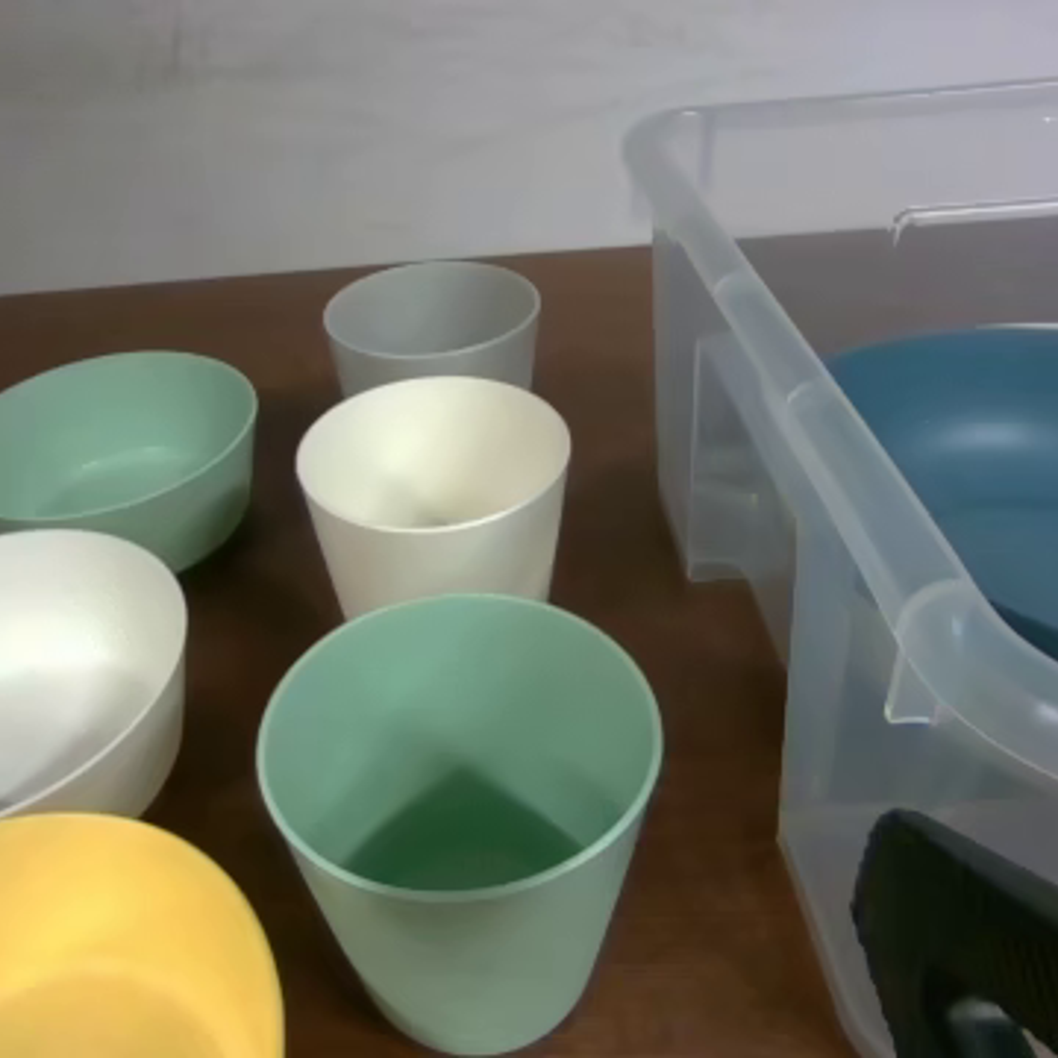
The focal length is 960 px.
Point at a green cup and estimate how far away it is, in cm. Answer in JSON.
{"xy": [459, 724], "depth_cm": 23.2}
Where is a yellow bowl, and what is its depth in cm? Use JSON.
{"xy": [113, 965], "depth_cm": 23.3}
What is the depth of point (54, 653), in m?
0.32
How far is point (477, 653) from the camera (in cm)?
22.1
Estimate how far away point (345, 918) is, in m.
0.18
